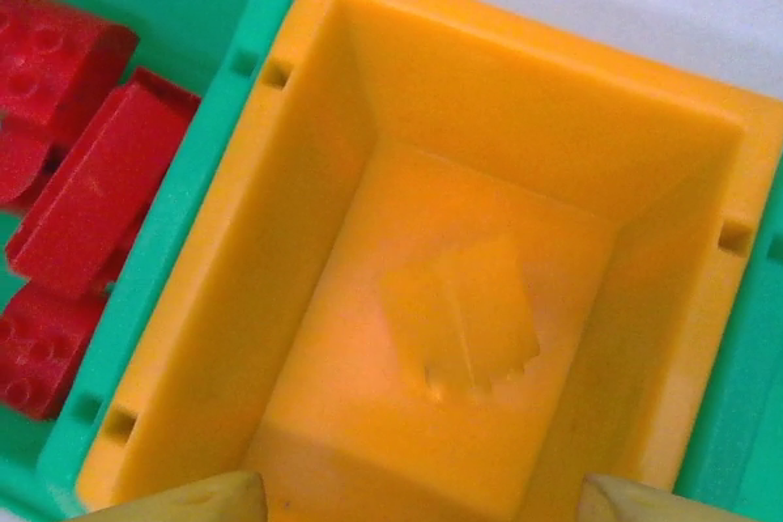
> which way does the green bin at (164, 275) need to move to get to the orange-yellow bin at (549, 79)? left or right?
right
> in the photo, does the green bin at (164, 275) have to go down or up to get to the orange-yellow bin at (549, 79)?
up
